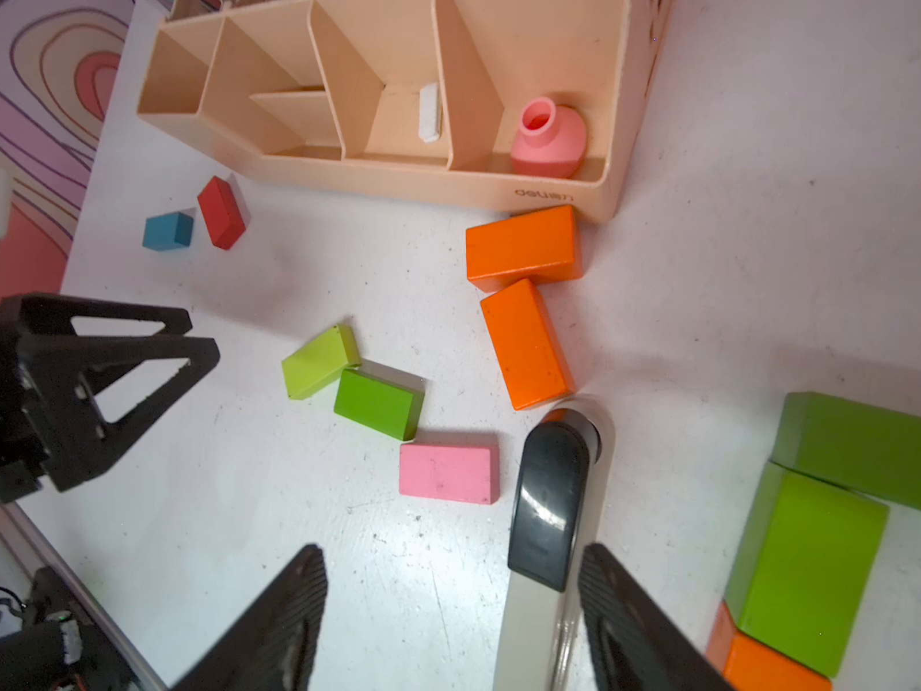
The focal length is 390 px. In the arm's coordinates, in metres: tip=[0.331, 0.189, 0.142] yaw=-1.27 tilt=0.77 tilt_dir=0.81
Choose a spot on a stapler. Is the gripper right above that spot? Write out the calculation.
Stapler: at (551, 501)
Going straight down, the gripper lands at: (536, 508)
Offset right in the picture ≈ 0.006 m
Offset up in the picture ≈ 0.003 m
Picture right, in the arm's axes = (cos(yaw), sin(yaw)) = (cos(-1.27), sin(-1.27)) = (0.296, -0.955)
Picture up, in the arm's axes = (-sin(yaw), cos(yaw)) = (0.955, 0.296)
Move = offset right * picture right + offset up * picture up = 0.006 * (0.296, -0.955) + 0.003 * (0.955, 0.296) = (0.005, -0.005) m
Target = tip + move = (0.331, 0.189) + (0.005, -0.005) = (0.336, 0.184) m
Length of the move = sqrt(0.005^2 + (-0.005)^2) = 0.007 m
Lined up (within 0.02 m)? 0.007 < 0.02, so yes
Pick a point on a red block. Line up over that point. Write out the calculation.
Red block: at (220, 212)
Going straight down, the gripper lands at: (536, 508)
Offset right in the picture ≈ -0.294 m
Offset up in the picture ≈ 0.207 m
Picture right, in the arm's axes = (cos(yaw), sin(yaw)) = (cos(-1.27), sin(-1.27)) = (0.296, -0.955)
Picture up, in the arm's axes = (-sin(yaw), cos(yaw)) = (0.955, 0.296)
Move = offset right * picture right + offset up * picture up = -0.294 * (0.296, -0.955) + 0.207 * (0.955, 0.296) = (0.111, 0.342) m
Target = tip + move = (0.331, 0.189) + (0.111, 0.342) = (0.442, 0.531) m
Length of the move = sqrt(0.111^2 + 0.342^2) = 0.360 m
Lined up already (within 0.02 m)? 0.360 >= 0.02, so no
